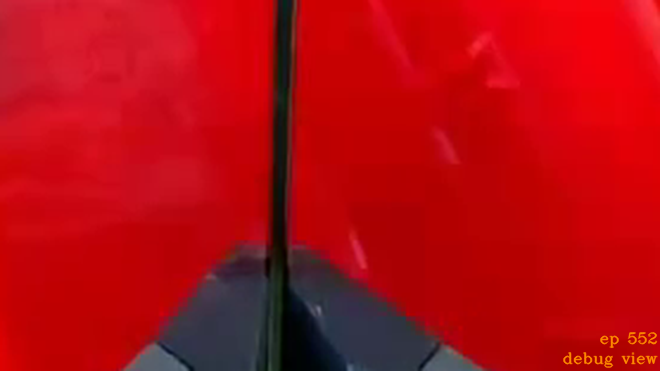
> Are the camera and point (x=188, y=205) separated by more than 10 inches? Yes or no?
No.
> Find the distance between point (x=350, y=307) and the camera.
Approximately 3.3 inches.
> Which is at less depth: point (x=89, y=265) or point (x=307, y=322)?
Point (x=307, y=322).
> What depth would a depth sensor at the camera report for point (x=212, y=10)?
Approximately 7.4 inches.
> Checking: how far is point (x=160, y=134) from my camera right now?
Approximately 7.0 inches.
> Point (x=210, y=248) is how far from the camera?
Approximately 7.0 inches.
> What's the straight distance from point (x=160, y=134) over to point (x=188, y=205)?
Approximately 0.7 inches.
